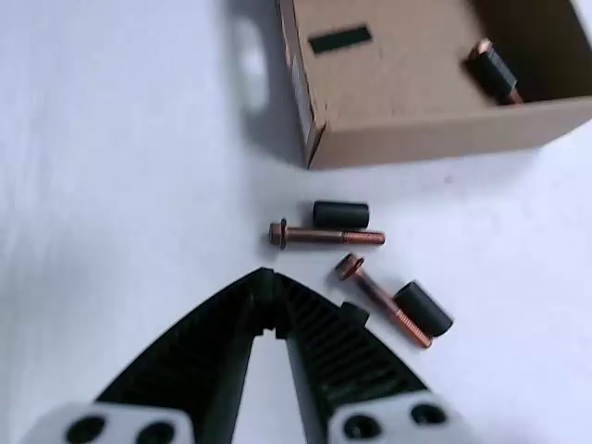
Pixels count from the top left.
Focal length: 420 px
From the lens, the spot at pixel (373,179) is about 0.287m away.
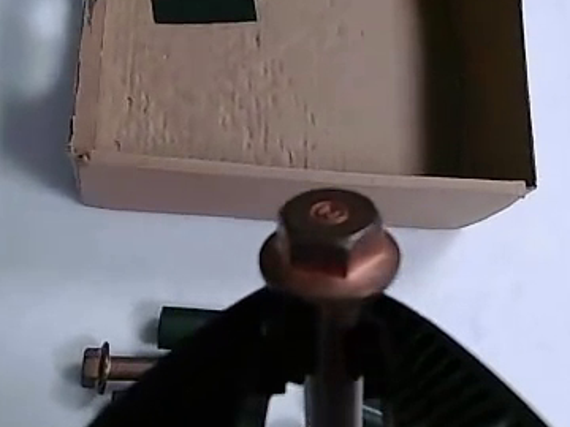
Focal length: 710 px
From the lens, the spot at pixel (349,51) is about 0.373m away.
